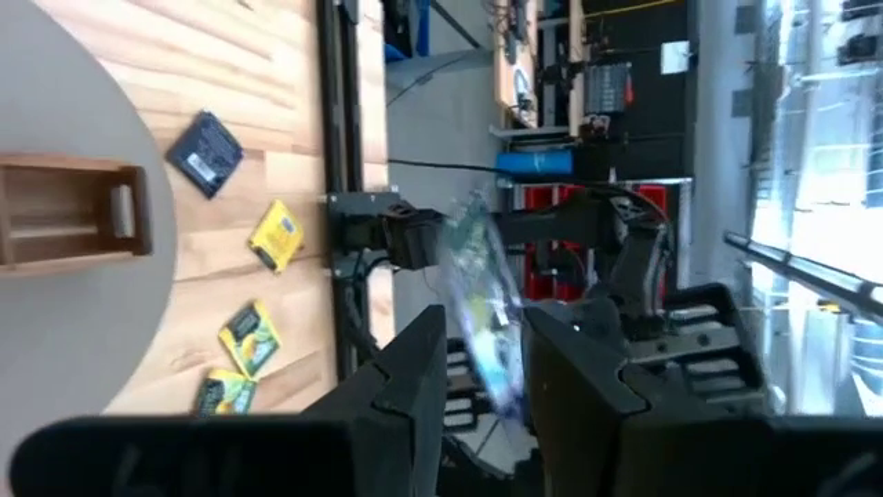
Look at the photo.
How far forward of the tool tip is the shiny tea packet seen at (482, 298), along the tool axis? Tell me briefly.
Around 2.2 cm forward.
